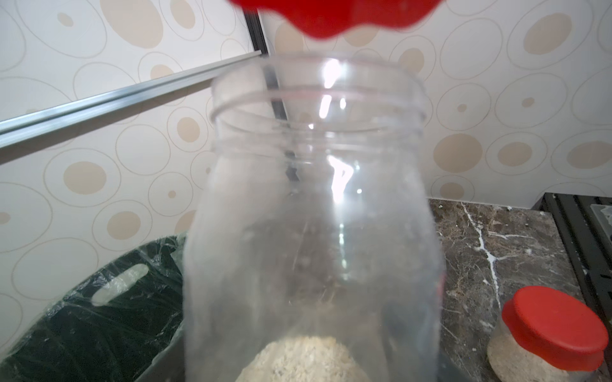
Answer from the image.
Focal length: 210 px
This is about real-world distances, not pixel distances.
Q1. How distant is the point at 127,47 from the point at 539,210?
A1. Approximately 1.000 m.

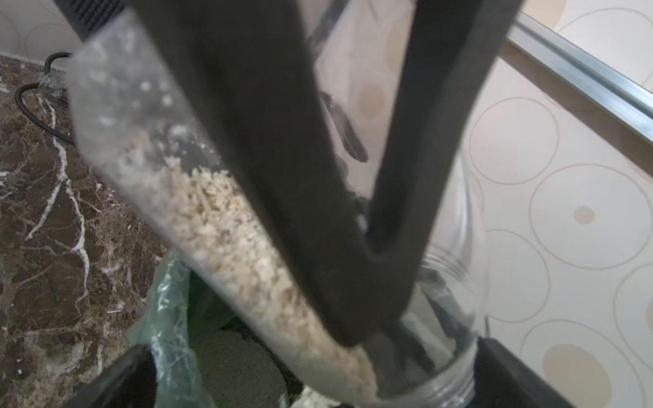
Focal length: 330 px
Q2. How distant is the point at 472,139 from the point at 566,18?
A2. Approximately 0.163 m.

